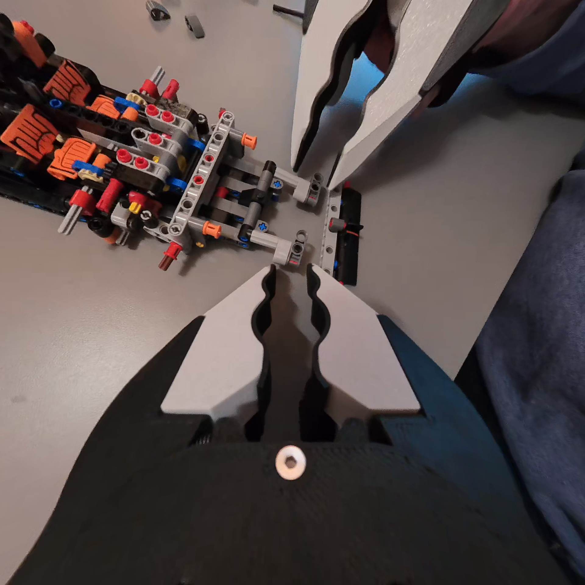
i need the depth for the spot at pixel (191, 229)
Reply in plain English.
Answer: In camera coordinates, the spot at pixel (191, 229) has a depth of 133 millimetres.
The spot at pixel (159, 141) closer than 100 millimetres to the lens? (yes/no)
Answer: No
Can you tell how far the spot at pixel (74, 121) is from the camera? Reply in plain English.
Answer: Measured from the camera, the spot at pixel (74, 121) is 124 millimetres away.
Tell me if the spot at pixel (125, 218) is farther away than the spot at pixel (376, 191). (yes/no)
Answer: No
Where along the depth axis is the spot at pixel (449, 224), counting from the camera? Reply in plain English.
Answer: From the lens, the spot at pixel (449, 224) is about 200 millimetres away.
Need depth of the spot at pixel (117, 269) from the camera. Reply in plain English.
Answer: The range from the camera to the spot at pixel (117, 269) is 142 millimetres.
